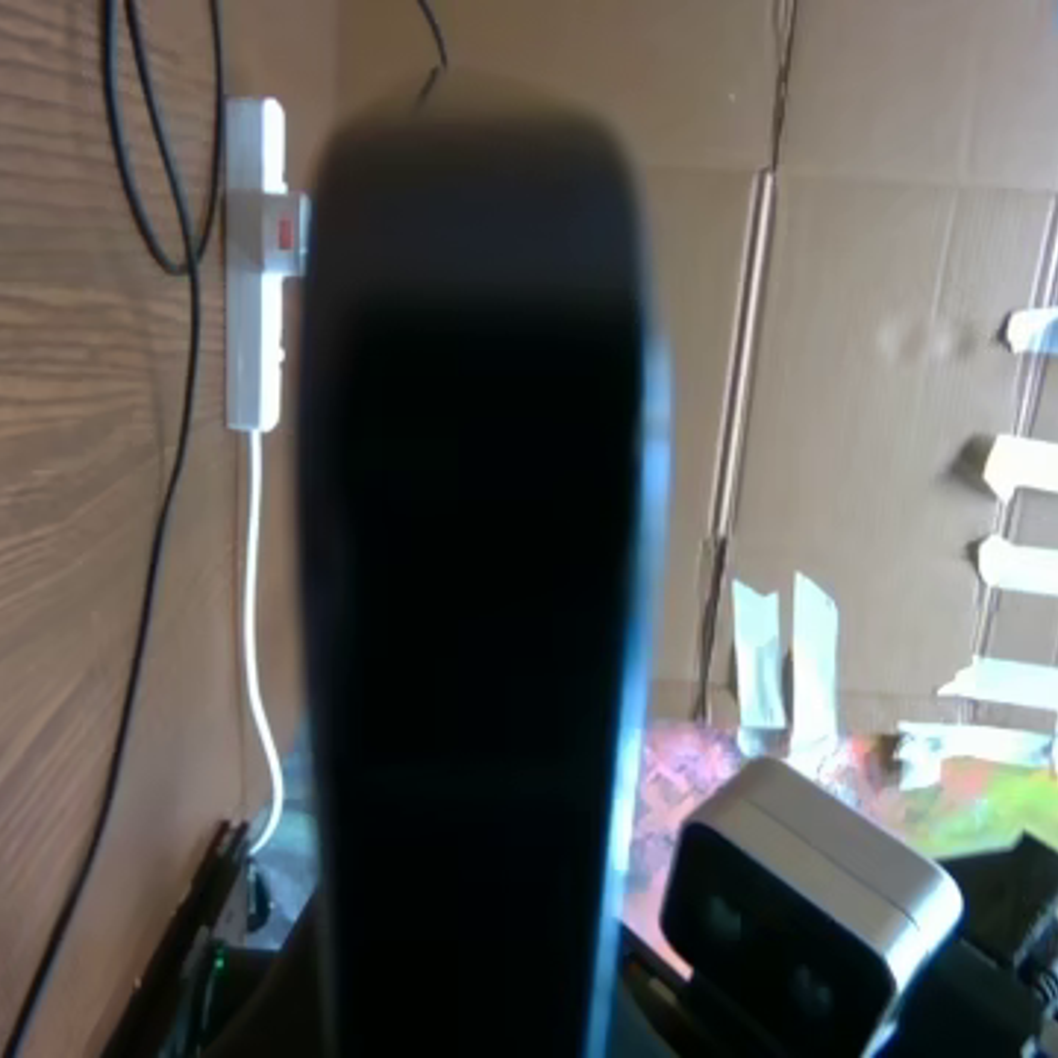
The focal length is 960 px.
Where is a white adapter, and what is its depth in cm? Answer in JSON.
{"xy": [265, 210], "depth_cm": 58.3}
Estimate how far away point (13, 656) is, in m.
0.351
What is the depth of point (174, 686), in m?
0.554
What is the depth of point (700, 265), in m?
1.006
